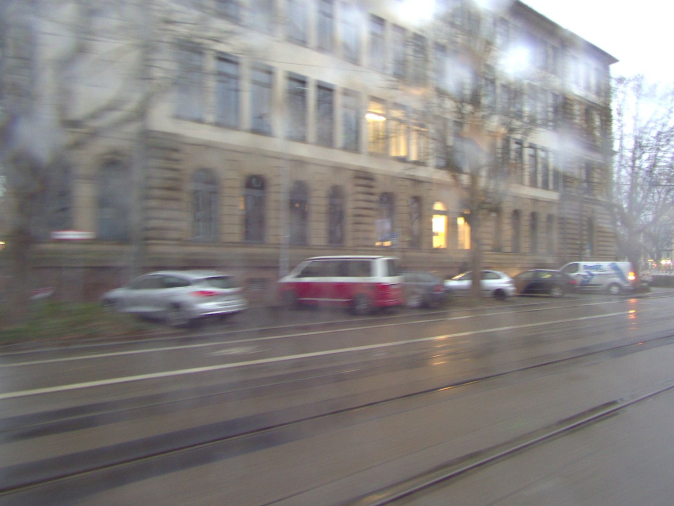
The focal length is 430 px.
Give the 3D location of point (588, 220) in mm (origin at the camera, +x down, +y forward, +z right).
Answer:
(-2633, 36909, 21501)

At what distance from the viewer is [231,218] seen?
18.5 meters

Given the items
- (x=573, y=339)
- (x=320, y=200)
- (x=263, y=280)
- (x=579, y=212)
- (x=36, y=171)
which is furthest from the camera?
(x=579, y=212)

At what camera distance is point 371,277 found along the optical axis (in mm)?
14592

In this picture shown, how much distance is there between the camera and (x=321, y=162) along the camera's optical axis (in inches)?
836

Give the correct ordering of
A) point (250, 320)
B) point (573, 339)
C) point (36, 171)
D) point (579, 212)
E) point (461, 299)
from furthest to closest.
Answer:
point (579, 212), point (461, 299), point (250, 320), point (36, 171), point (573, 339)

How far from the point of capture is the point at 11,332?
29.4 ft

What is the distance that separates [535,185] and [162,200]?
87.9 feet

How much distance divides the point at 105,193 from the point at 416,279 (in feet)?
50.2

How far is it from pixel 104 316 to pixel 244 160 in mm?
10200

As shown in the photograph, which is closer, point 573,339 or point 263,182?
point 573,339

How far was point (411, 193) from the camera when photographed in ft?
84.1

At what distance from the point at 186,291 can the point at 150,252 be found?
19.3ft

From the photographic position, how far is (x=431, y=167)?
25829mm

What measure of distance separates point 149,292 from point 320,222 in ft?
34.1

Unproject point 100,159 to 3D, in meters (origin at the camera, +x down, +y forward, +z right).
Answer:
(-3.45, 16.67, -9.12)

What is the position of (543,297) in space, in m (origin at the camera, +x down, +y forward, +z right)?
(2.25, 22.94, 10.94)

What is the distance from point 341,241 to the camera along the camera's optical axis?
21900 millimetres

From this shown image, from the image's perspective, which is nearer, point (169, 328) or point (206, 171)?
point (169, 328)

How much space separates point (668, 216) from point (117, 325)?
42219mm

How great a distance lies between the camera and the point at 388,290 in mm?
14786

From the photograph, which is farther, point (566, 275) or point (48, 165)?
point (566, 275)

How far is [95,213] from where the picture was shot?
16515 millimetres
